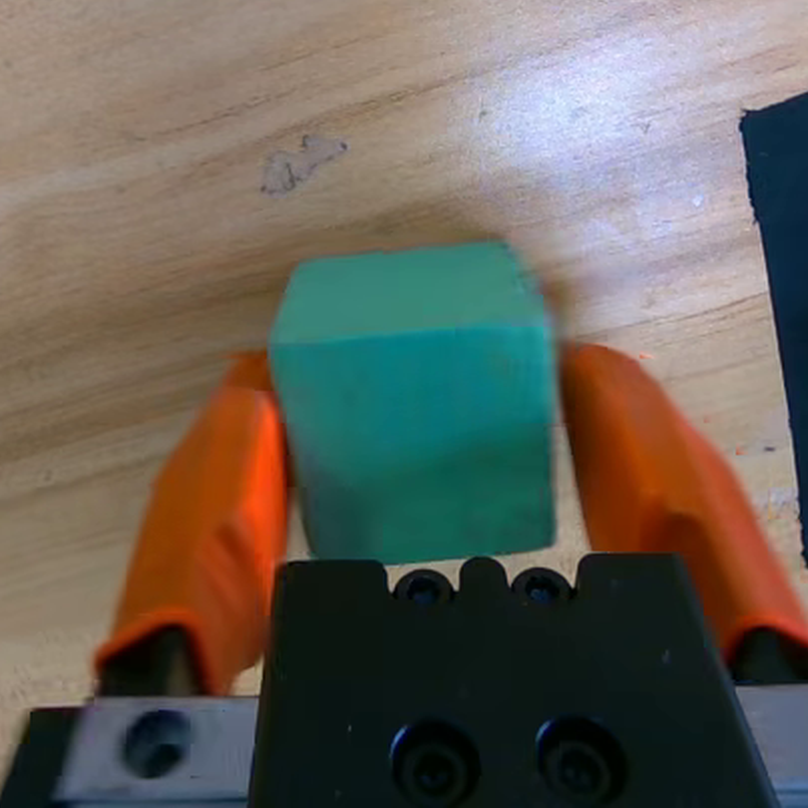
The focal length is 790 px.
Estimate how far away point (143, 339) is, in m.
0.156
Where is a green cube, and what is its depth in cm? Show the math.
Location: (412, 355)
Edge pixels: (283, 417), (555, 391)
Size in the image = √((555 - 283)² + (417 - 391)²) = 273 px
True size ≈ 3.9 cm
Distance = focal length · true size / size in the image = 790 · 3.9 / 273 = 11.3 cm
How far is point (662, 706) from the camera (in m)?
0.064
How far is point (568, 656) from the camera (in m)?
0.068
